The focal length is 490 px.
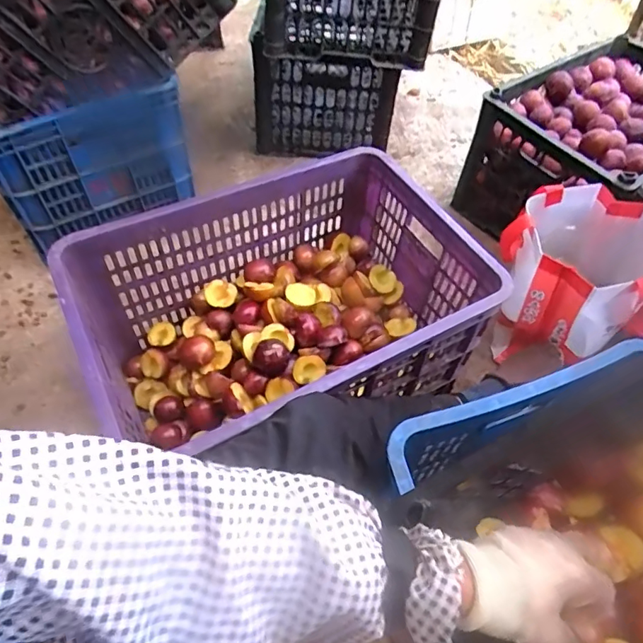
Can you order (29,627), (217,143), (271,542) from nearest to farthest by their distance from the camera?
(29,627), (271,542), (217,143)

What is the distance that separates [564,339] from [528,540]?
0.506 m

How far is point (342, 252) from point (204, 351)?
301mm

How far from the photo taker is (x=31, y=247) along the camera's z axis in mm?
1047

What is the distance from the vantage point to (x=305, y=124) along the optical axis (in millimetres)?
1252

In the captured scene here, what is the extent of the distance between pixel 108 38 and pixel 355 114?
59.9 cm

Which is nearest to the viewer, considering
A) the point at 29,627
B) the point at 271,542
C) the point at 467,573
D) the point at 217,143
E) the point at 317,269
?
the point at 29,627

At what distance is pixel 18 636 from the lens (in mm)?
252

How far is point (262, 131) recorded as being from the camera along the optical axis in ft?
4.114

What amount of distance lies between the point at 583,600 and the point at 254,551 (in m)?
0.253

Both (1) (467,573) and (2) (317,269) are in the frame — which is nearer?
(1) (467,573)

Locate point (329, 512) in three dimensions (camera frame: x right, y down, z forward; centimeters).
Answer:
(0.6, 13.1, 33.7)

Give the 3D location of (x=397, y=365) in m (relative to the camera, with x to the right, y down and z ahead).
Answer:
(0.102, 0.059, 0.660)

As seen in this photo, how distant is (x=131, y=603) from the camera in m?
0.246

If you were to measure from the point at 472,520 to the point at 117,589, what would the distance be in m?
0.346

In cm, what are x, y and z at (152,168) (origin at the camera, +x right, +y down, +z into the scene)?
(-32.9, -29.7, 96.2)

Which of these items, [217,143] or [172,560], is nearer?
[172,560]

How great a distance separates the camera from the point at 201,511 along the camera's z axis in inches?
11.26

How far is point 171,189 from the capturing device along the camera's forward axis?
3.327 feet

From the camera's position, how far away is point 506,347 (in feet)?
3.048

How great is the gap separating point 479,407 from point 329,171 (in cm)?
45.2

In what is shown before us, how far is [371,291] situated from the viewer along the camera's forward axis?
33.07 inches
